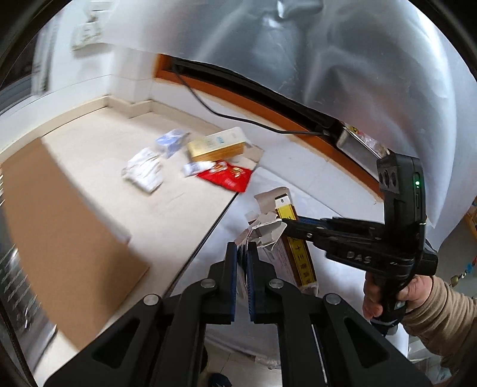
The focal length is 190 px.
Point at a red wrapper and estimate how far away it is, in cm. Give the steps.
Position in the image: (232, 178)
Edge pixels: (209, 169), (248, 182)
Span in pixels = √((248 - 209)² + (182 - 169)²) = 41 px
Actual span ≈ 8.2 cm
Distance from the camera = focal length · actual span / span in pixels = 190 · 8.2 / 41 = 38.0 cm
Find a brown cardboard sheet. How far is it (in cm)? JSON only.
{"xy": [97, 282], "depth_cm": 15.4}
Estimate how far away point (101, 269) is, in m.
0.17
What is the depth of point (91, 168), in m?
0.27
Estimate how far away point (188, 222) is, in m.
0.28
